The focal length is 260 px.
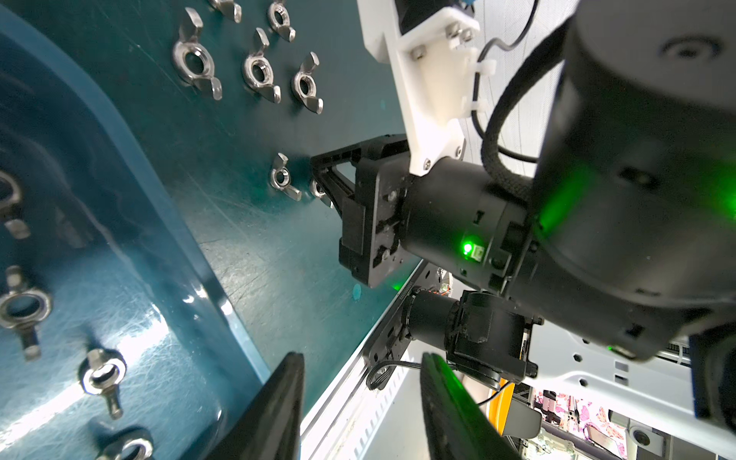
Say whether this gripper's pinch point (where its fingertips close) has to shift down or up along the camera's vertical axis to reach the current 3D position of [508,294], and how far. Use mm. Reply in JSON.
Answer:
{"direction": "up", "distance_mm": 18}

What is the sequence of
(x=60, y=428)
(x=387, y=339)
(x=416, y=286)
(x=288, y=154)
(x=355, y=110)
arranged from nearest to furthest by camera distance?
(x=60, y=428) → (x=288, y=154) → (x=355, y=110) → (x=387, y=339) → (x=416, y=286)

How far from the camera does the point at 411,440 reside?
40.2 cm

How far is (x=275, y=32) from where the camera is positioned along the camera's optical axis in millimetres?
177

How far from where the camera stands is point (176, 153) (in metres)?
0.14

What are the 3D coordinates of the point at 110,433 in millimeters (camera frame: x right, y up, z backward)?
(-126, -97, -127)

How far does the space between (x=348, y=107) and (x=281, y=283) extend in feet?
0.51

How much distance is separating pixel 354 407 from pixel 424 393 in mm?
236

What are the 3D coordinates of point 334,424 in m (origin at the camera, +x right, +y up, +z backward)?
(-0.031, -0.190, -0.260)

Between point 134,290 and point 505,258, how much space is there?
184 millimetres

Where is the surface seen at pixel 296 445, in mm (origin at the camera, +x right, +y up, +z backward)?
(-23, -68, -84)

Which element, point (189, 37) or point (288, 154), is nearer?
point (189, 37)

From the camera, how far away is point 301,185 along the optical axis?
0.20m

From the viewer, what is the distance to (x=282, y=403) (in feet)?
0.23

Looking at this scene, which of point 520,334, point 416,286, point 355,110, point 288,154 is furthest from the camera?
point 416,286

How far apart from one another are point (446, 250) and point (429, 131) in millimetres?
59

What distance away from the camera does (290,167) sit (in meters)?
0.20

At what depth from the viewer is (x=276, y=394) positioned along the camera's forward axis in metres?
0.07

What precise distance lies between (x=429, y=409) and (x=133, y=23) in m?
0.20

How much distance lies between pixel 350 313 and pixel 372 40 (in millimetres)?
222

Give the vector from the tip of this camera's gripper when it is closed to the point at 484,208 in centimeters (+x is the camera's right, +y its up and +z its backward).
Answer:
(5.9, 5.8, -3.2)

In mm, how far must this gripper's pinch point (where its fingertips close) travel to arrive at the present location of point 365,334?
204

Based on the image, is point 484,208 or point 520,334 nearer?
point 484,208

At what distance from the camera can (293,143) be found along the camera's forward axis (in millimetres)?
196

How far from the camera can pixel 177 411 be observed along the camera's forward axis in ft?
0.49

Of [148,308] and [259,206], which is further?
[259,206]

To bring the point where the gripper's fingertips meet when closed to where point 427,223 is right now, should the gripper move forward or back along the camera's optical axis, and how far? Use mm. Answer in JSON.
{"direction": "forward", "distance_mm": 45}
